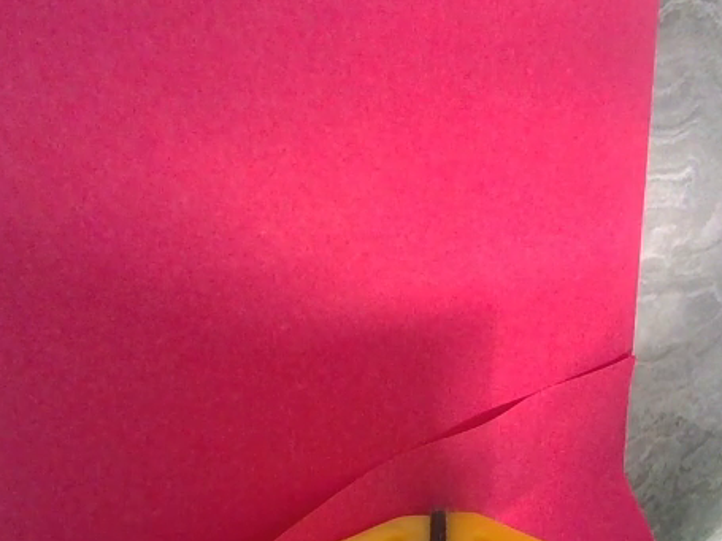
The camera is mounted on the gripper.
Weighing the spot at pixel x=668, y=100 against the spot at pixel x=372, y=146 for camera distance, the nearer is the spot at pixel x=372, y=146.
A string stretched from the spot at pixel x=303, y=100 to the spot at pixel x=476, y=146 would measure 2.4 cm.
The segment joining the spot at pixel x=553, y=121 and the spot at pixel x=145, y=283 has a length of 5.6 cm.
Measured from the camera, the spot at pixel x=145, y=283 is 6.3 cm away.
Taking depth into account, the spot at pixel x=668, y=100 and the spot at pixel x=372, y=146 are 5.6 cm apart.
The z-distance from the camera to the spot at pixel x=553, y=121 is 8.5 cm.
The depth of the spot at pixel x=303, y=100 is 6.7 cm.
